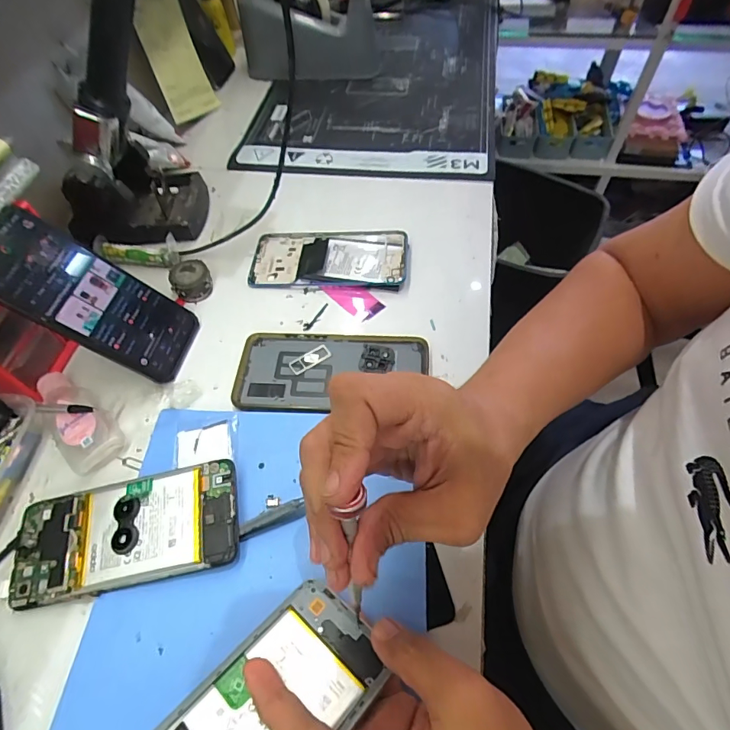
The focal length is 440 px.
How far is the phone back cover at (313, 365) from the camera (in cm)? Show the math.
Endpoints: (238, 366), (428, 372)
Actual span ≈ 16.9 cm
Span in pixels = √((428 - 238)² + (372 - 366)²) = 190 px
Depth = focal length × actual span / span in pixels = 440 × 16.9 / 190 = 39.1 cm
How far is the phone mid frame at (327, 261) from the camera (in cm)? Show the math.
Endpoints: (253, 257), (407, 261)
Actual span ≈ 16.3 cm
Span in pixels = √((407 - 253)² + (261 - 257)²) = 154 px
Depth = focal length × actual span / span in pixels = 440 × 16.3 / 154 = 46.6 cm
